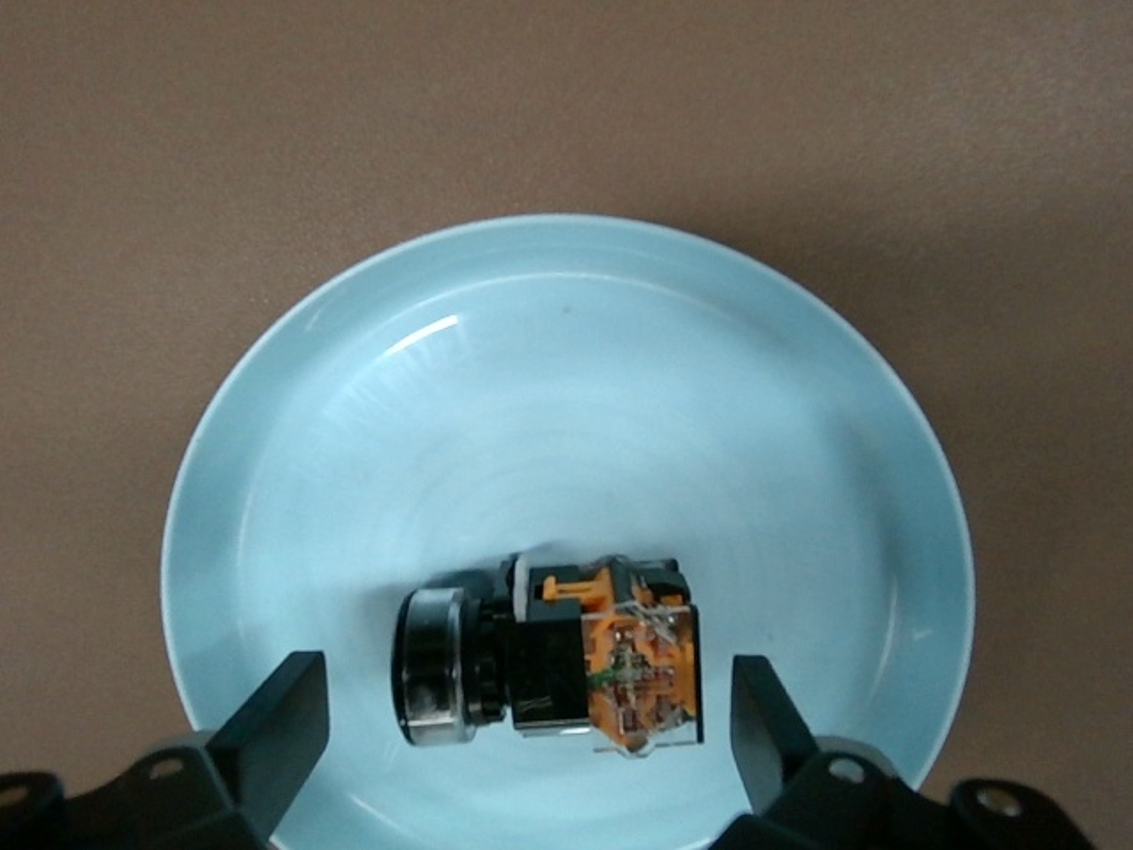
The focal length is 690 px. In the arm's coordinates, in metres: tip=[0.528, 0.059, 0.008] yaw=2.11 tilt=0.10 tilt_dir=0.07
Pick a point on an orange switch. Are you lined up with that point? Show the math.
Orange switch: pixel (558, 659)
Where the gripper would land: (529, 691)
Gap right in the picture: about 0.008 m
Gap up in the picture: about 0.017 m
Picture right, in the arm's axes = (cos(yaw), sin(yaw)) = (cos(2.11), sin(2.11)) = (-0.513, 0.858)
Picture up, in the arm's axes = (-sin(yaw), cos(yaw)) = (-0.858, -0.513)
Move = gap right * picture right + gap up * picture up = 0.008 * (-0.513, 0.858) + 0.017 * (-0.858, -0.513) = (-0.019, -0.002) m
New position = tip + move = (0.528, 0.059) + (-0.019, -0.002) = (0.509, 0.057) m
Length of the move = sqrt((-0.019)^2 + (-0.002)^2) = 0.019 m
Lined up (within 0.02 m)? 0.019 < 0.02, so yes
